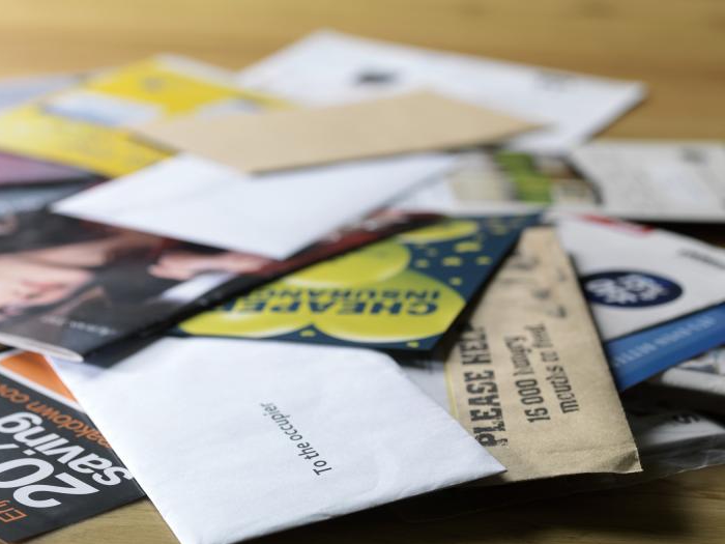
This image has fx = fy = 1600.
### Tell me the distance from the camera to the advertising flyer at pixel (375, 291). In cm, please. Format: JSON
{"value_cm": 62.4}

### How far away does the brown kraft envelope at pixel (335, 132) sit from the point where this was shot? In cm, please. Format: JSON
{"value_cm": 81.4}

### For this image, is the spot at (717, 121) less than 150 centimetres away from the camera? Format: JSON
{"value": true}

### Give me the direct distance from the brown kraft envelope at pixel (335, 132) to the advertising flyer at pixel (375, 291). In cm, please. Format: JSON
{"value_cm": 20.7}

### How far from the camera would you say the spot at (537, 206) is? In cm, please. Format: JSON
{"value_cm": 71.9}

